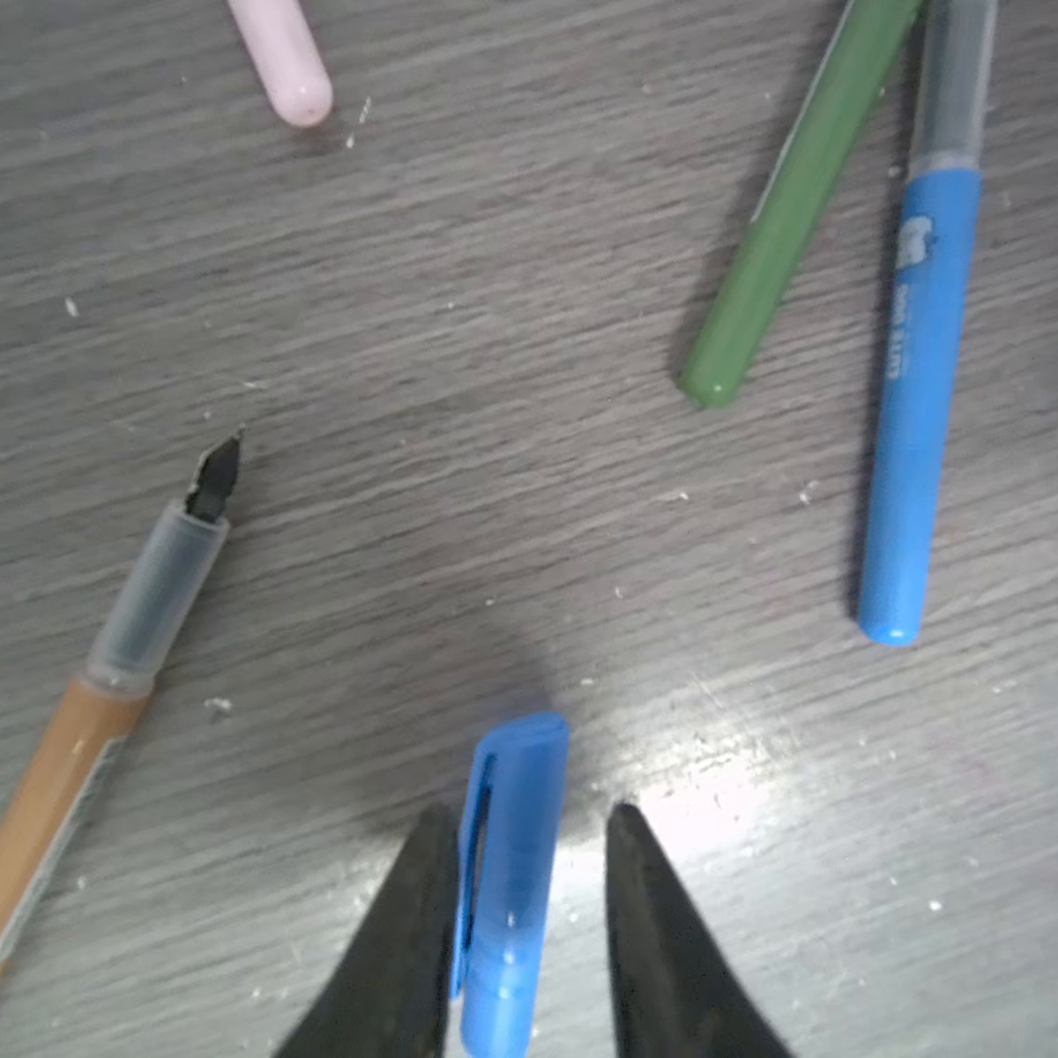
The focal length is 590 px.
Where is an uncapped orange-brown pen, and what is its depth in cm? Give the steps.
Location: (40, 807)
Edge pixels: (42, 735), (105, 769)
Apparent size = √((105 - 42)² + (769 - 735)²) = 72 px
Actual size ≈ 1.2 cm
Depth = focal length · actual size / apparent size = 590 · 1.2 / 72 = 9.8 cm
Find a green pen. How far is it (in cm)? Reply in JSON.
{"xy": [785, 210], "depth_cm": 10.1}
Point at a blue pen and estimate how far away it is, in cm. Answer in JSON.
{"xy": [911, 411], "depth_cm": 10.3}
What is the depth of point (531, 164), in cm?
10.4
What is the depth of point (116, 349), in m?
0.10
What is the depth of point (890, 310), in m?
0.11
